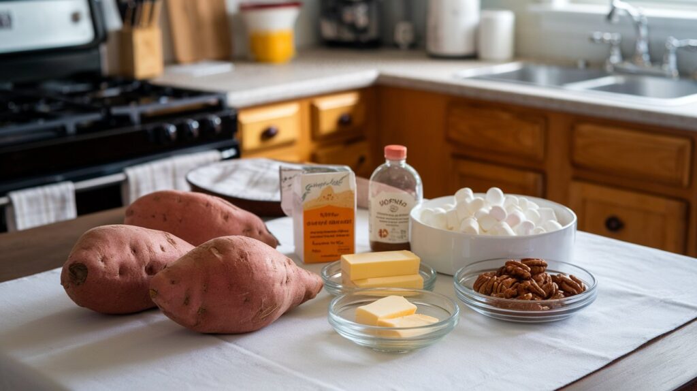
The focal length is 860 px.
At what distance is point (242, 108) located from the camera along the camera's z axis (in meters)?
2.81

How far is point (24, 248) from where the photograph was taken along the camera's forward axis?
144cm

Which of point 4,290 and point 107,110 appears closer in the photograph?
point 4,290

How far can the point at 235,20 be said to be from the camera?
3.64 m

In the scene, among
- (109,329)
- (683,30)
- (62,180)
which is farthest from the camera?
(683,30)

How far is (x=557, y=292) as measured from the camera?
112cm

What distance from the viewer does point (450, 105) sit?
118 inches

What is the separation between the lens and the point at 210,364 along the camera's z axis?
101 centimetres

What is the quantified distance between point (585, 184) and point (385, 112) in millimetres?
889

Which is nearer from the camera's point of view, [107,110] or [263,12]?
[107,110]

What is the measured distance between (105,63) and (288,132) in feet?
2.60

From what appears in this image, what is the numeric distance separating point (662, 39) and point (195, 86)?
5.39ft

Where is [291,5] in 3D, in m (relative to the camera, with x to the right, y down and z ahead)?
(-0.23, -0.76, 3.45)

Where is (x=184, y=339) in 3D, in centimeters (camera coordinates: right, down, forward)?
(-21, 18, 108)

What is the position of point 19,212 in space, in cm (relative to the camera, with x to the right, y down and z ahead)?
(-83, 4, 219)

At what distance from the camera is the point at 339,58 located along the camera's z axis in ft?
11.7

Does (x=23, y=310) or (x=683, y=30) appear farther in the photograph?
(x=683, y=30)

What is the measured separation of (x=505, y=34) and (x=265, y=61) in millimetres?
962

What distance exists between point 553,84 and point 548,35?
273 mm

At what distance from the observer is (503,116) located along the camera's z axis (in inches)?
111

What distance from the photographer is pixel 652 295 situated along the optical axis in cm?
120

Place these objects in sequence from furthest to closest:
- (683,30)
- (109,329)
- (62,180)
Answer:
1. (683,30)
2. (62,180)
3. (109,329)

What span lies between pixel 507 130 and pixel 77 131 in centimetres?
134
